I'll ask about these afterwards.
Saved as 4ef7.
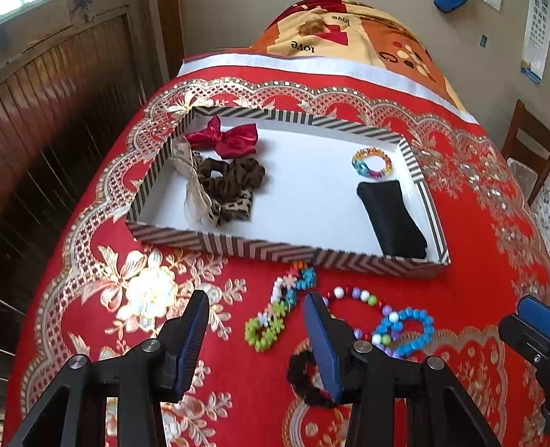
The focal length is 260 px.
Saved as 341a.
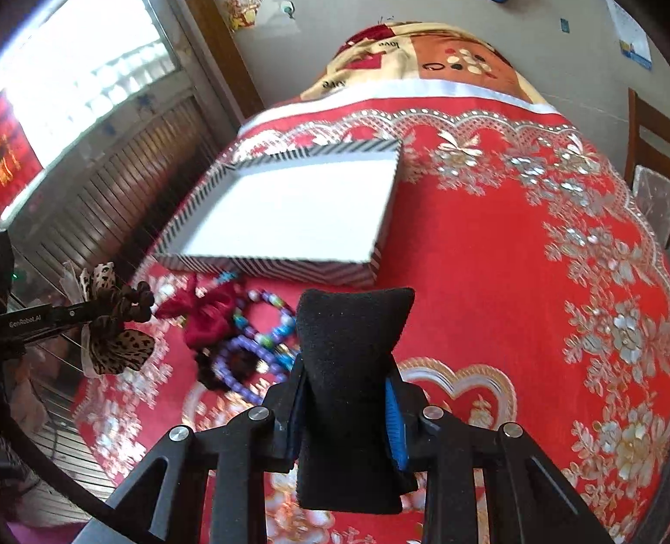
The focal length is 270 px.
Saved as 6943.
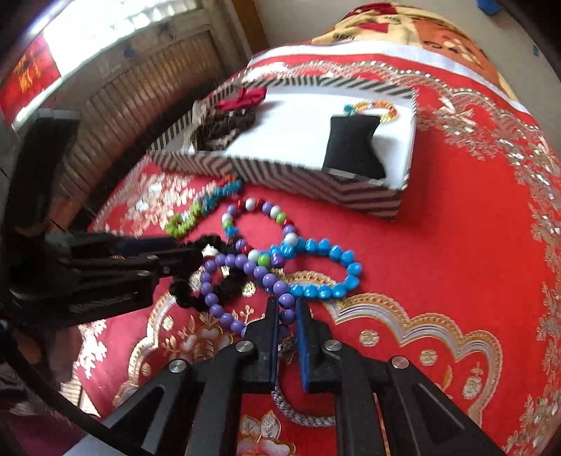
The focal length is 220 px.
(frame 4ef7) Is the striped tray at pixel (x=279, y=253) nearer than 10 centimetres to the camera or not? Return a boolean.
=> false
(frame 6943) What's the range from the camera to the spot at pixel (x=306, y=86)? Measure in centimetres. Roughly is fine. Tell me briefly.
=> 28 centimetres, roughly.
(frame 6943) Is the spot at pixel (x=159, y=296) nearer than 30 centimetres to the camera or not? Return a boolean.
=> true
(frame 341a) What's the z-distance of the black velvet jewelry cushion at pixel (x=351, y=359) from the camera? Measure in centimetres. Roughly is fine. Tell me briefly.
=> Depth: 10 centimetres.
